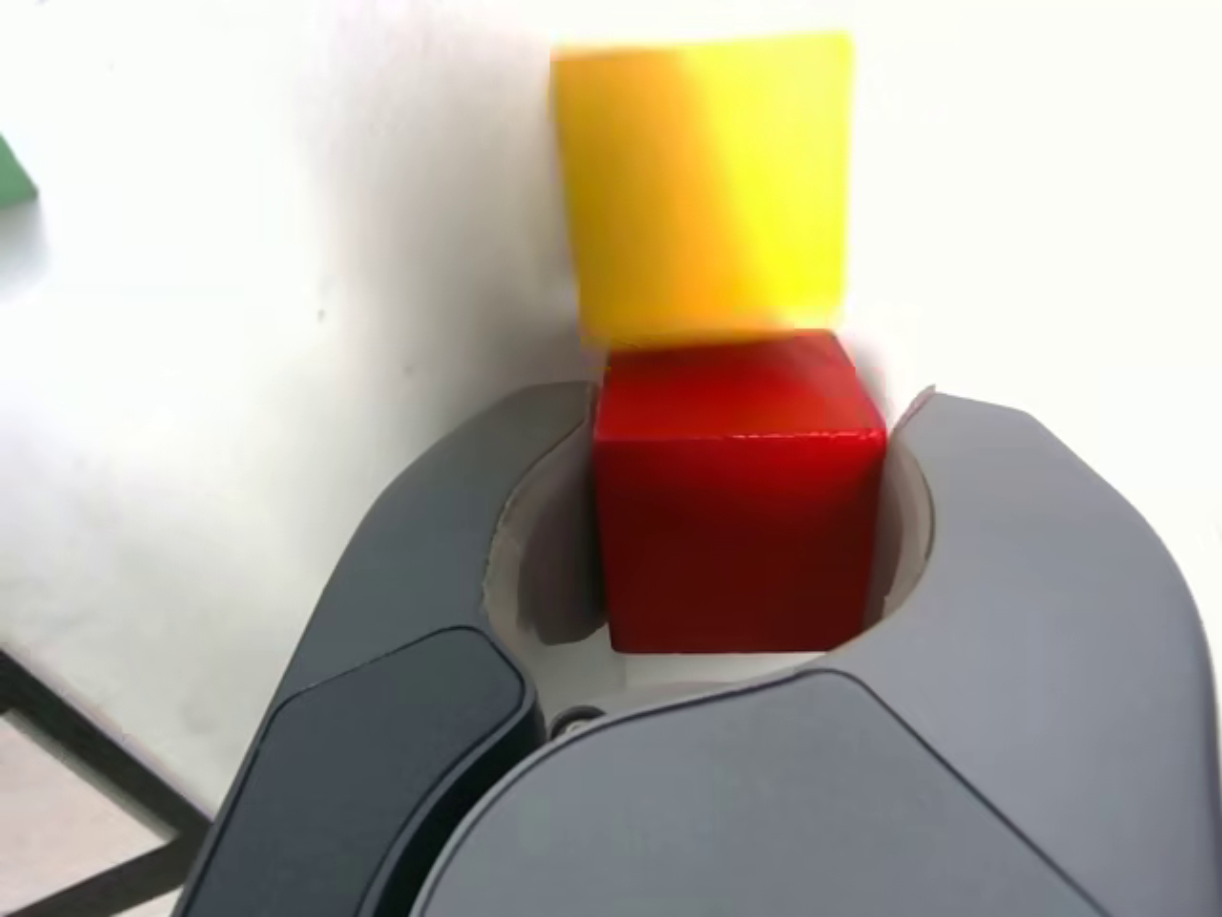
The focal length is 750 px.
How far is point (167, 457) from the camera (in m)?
0.164
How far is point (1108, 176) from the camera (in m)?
0.147
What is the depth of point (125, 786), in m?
0.211
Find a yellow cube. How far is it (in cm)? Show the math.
Position in the image: (701, 151)
Endpoints: (699, 45), (720, 339)
Apparent span = √((720 - 699)² + (339 - 45)²) = 295 px
True span ≈ 4.8 cm
Distance = focal length · true span / apparent span = 750 · 4.8 / 295 = 12.2 cm
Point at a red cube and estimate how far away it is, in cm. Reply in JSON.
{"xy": [745, 533], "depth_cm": 10.8}
